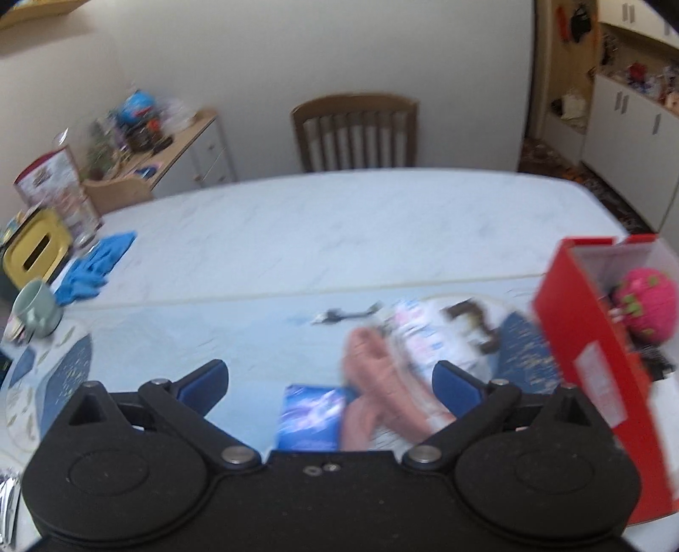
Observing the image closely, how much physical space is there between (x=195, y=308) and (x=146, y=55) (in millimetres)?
1079

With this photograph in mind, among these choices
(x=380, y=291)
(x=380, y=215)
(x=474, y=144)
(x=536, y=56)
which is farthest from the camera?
(x=536, y=56)

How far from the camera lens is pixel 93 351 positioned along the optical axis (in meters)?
0.33

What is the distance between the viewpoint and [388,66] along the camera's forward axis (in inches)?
34.72

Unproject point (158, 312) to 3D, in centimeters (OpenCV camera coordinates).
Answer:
(-22.9, 2.9, 37.0)

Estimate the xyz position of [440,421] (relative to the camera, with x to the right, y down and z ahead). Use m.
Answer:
(0.080, 0.099, 0.215)

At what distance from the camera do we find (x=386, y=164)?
1.11 metres

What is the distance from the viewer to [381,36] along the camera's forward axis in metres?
0.80

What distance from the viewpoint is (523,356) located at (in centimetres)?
27.7

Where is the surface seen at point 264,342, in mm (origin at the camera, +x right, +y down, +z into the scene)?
(-73, 55, 325)

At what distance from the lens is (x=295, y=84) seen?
0.93 metres

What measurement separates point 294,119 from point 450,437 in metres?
1.05

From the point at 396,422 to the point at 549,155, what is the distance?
2.84 m

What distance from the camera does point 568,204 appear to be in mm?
450

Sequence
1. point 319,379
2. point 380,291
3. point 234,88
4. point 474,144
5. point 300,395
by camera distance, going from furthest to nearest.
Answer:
point 474,144 → point 234,88 → point 380,291 → point 319,379 → point 300,395

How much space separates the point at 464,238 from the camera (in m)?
0.41

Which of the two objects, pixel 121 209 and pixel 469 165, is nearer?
pixel 121 209

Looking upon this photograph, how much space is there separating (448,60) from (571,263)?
102.4 centimetres

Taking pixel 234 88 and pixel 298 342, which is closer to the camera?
pixel 298 342

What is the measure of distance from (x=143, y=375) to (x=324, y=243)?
28.5 cm

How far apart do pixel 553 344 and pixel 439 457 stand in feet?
0.96

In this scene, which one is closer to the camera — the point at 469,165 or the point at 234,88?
the point at 234,88

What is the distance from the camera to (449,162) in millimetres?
1155
